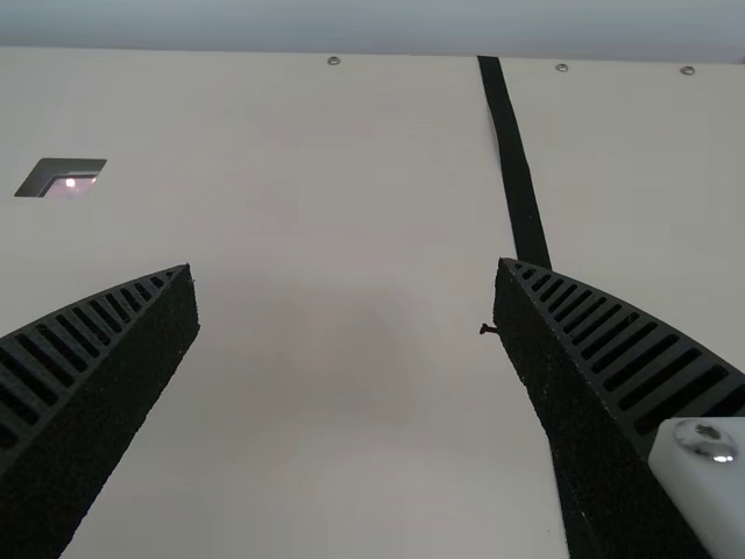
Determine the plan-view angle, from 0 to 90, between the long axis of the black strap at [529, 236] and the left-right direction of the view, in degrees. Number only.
88
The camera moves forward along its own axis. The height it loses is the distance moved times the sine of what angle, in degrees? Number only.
54
